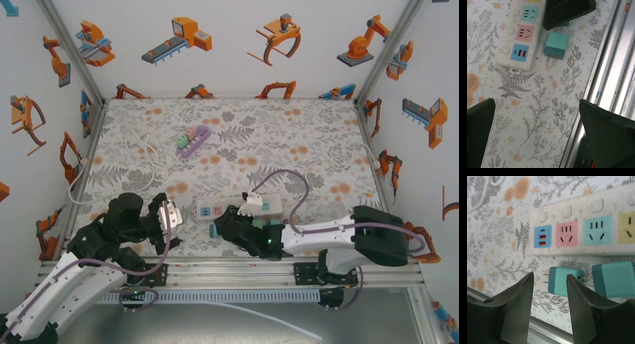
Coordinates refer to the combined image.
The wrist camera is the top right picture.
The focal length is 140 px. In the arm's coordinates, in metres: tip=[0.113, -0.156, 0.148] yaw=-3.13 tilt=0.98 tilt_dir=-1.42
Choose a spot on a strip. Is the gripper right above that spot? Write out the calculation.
Strip: pixel (520, 34)
Spot straight below the gripper: (551, 99)
Error right in the image ≈ -0.057 m
Error up in the image ≈ 0.134 m
Image right, in the arm's axes = (cos(yaw), sin(yaw)) = (cos(-3.13), sin(-3.13)) = (-1.000, -0.012)
Image up, in the arm's axes = (-sin(yaw), cos(yaw)) = (0.012, -1.000)
Move = error right * image right + error up * image up = -0.057 * (-1.000, -0.012) + 0.134 * (0.012, -1.000) = (0.059, -0.133) m
New position = tip + move = (0.113, -0.156) + (0.059, -0.133) = (0.172, -0.289) m
Distance to move = sqrt(0.059^2 + (-0.133)^2) = 0.145 m
Lined up (within 0.02 m)? 0.145 >= 0.02, so no
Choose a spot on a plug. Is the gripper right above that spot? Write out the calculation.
Plug: pixel (555, 45)
Spot straight below the gripper: (551, 99)
Error right in the image ≈ 0.012 m
Error up in the image ≈ 0.106 m
Image right, in the arm's axes = (cos(yaw), sin(yaw)) = (cos(-3.13), sin(-3.13)) = (-1.000, -0.012)
Image up, in the arm's axes = (-sin(yaw), cos(yaw)) = (0.012, -1.000)
Move = error right * image right + error up * image up = 0.012 * (-1.000, -0.012) + 0.106 * (0.012, -1.000) = (-0.011, -0.106) m
New position = tip + move = (0.113, -0.156) + (-0.011, -0.106) = (0.102, -0.262) m
Distance to move = sqrt((-0.011)^2 + (-0.106)^2) = 0.107 m
Lined up (within 0.02 m)? 0.107 >= 0.02, so no
